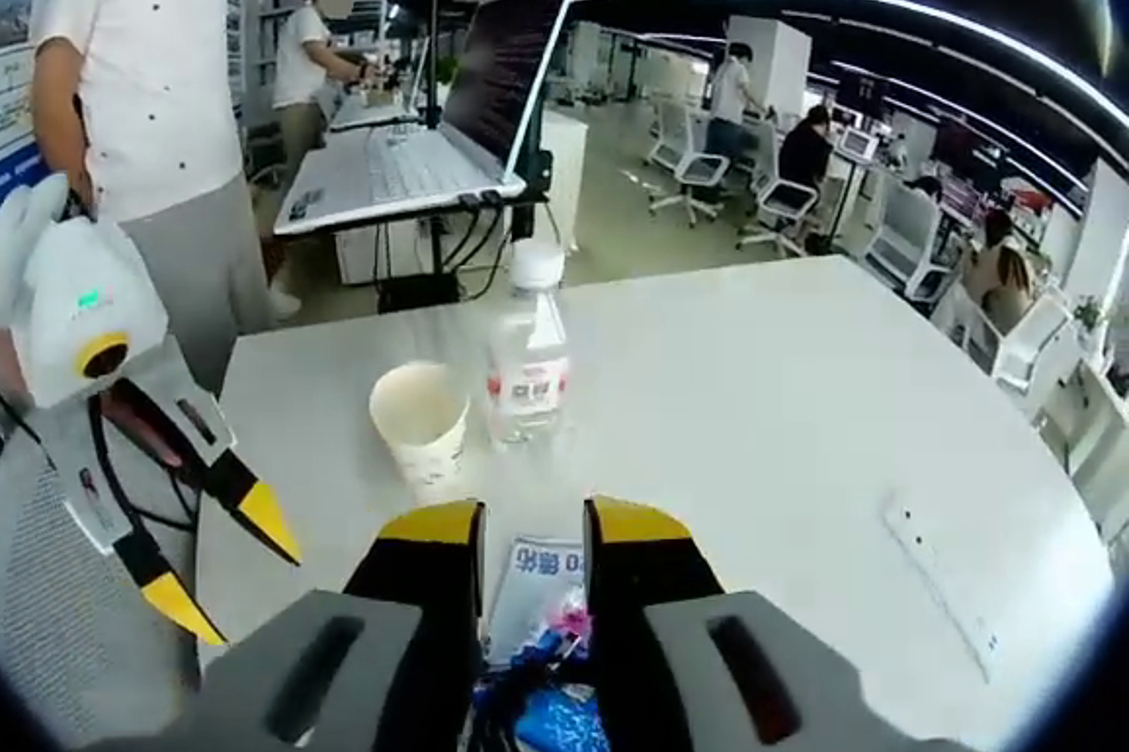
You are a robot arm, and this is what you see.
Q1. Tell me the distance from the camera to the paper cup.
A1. 305 mm

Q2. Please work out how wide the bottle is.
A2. 48 mm

